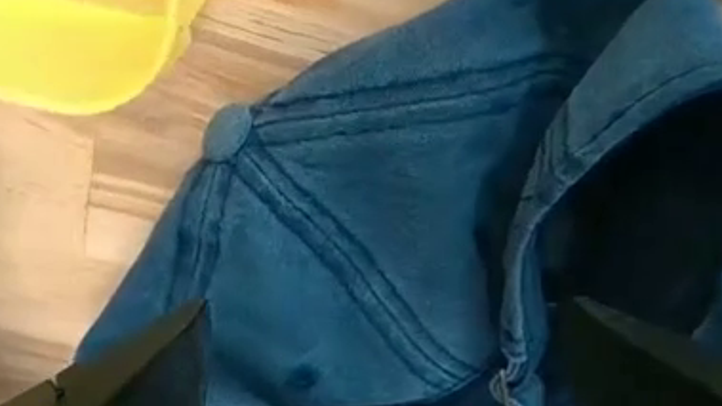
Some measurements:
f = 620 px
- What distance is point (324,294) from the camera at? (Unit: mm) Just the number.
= 168
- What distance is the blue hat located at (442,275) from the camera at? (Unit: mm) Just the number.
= 165
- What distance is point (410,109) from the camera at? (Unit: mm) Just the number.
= 151
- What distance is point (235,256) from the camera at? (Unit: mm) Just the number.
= 164
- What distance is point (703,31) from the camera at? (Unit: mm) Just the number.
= 118
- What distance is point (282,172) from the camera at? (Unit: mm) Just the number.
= 156
